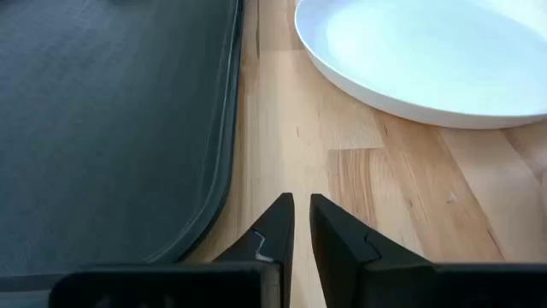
How much farther pixel (302,20) is than pixel (81,235) from the camera: 11.1 centimeters.
The distance from the camera to pixel (60,160) is 20.4 centimeters.
The image puts pixel (73,211) at a depth of 17.5 centimeters.
